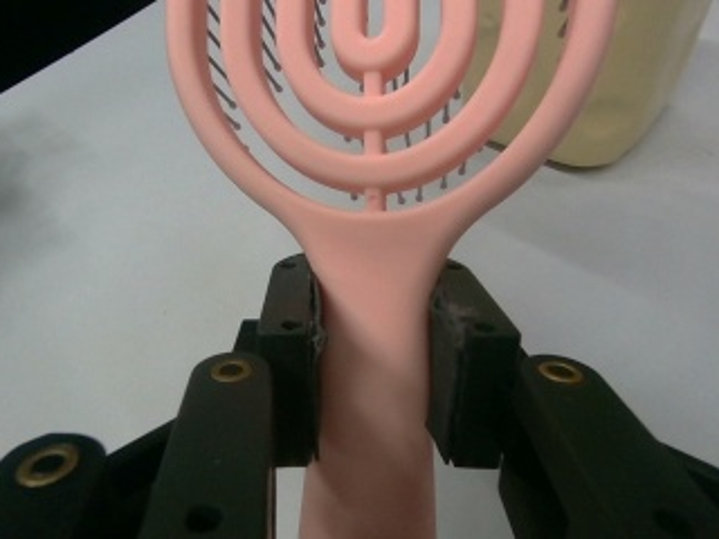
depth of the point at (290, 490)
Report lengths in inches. 6.8
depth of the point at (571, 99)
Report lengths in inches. 2.6
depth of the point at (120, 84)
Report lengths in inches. 15.2
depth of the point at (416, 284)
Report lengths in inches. 2.9
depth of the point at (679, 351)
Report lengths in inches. 7.2
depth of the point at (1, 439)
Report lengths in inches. 8.0
